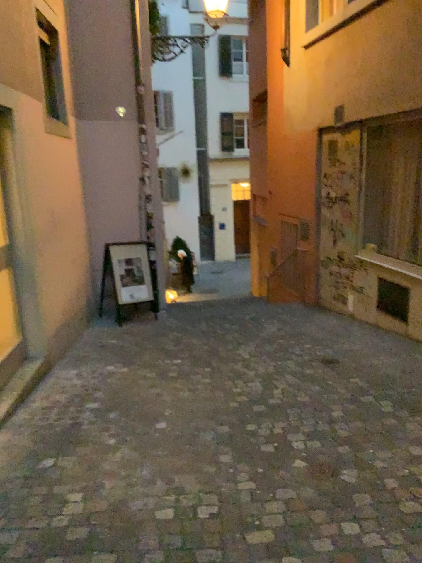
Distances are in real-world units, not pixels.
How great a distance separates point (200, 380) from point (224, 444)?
1.26m

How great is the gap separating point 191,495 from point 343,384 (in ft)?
6.21

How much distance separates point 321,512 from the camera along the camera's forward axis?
2.22m

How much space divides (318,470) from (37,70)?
424 cm

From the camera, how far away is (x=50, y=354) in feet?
15.0

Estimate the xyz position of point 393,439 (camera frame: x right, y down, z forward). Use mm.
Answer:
(1125, 1009, 2875)

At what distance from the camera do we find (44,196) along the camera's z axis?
4516 mm

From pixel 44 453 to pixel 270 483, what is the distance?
4.72ft

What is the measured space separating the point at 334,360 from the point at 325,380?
55cm

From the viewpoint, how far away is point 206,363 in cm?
469

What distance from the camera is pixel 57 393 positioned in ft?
13.0

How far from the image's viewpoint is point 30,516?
7.54 feet

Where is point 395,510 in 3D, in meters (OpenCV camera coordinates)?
(0.87, 1.10, 2.19)

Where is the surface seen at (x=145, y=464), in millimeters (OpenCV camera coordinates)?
(-382, 1110, 2756)

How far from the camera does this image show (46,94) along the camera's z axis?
4719mm

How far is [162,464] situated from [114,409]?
0.99 metres

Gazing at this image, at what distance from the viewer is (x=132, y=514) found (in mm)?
2271

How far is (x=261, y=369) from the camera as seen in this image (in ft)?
14.5
